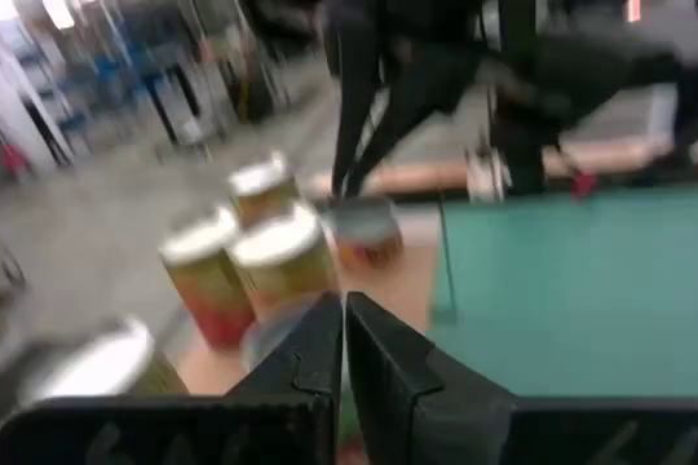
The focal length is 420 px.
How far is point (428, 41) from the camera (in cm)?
19.2
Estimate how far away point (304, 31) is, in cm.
24.5
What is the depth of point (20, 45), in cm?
463.3
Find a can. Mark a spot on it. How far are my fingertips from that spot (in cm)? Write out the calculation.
Where the fingertips would meet: pixel (343, 309), depth ≈ 11.0 cm
Can: pixel (204, 278), depth ≈ 28.7 cm
Forward = object depth - fingertip depth = 28.7 - 11.0 = 17.7 cm
Right of the fingertips ≈ -7.9 cm
Down from the fingertips ≈ 1.0 cm
Straight-line distance = sqrt(forward^2 + right^2 + down^2) = sqrt(17.7^2 + (-7.9)^2 + 1.0^2) = 19.4 cm
